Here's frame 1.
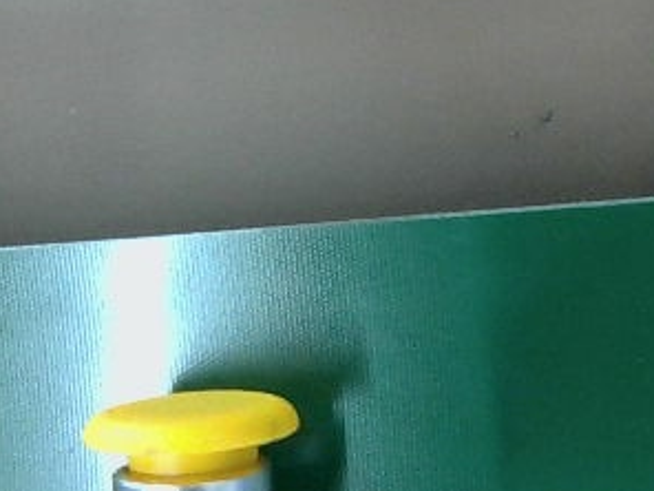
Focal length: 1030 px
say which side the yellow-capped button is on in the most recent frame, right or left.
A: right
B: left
B

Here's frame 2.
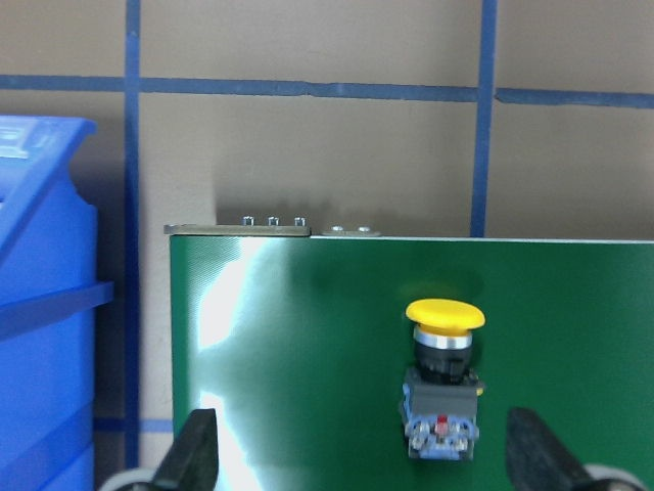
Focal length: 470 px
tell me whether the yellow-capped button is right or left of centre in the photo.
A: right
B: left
A

